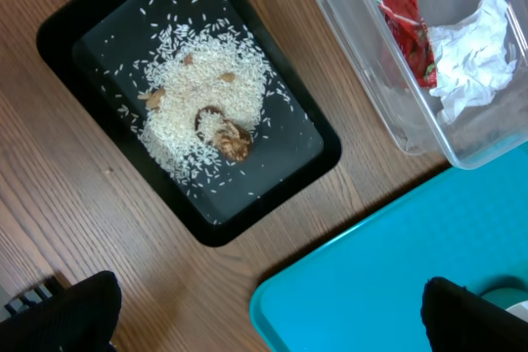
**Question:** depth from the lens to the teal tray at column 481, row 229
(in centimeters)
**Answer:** 40.5 centimetres

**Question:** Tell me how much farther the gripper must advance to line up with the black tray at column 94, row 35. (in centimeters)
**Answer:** 27.9 centimetres

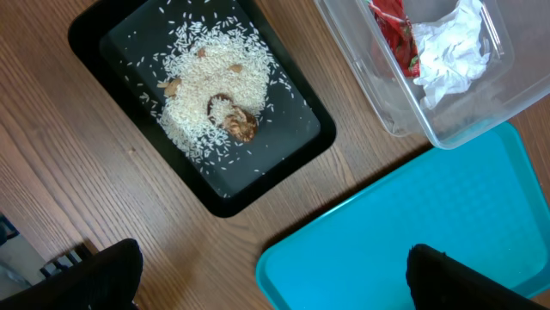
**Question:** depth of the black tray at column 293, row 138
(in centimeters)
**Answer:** 36.6 centimetres

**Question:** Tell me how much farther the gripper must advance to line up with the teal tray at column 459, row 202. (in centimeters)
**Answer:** 26.4 centimetres

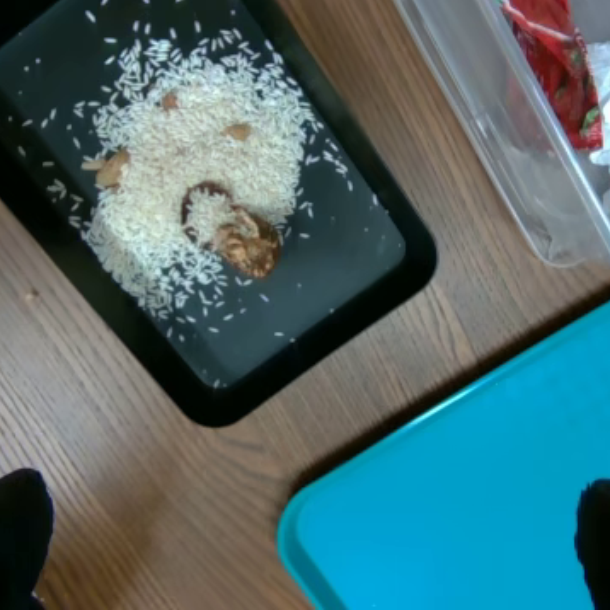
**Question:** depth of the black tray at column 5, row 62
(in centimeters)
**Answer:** 32.1 centimetres

